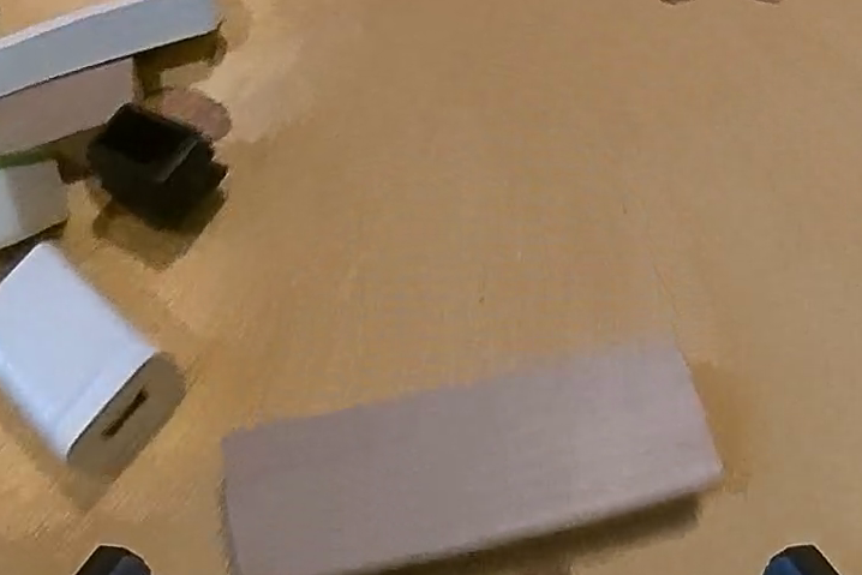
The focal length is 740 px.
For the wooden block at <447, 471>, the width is 1.1 inches.
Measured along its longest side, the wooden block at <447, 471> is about 3.5 inches.
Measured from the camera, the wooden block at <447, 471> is 5.0 inches away.
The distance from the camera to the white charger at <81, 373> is 5.0 inches.
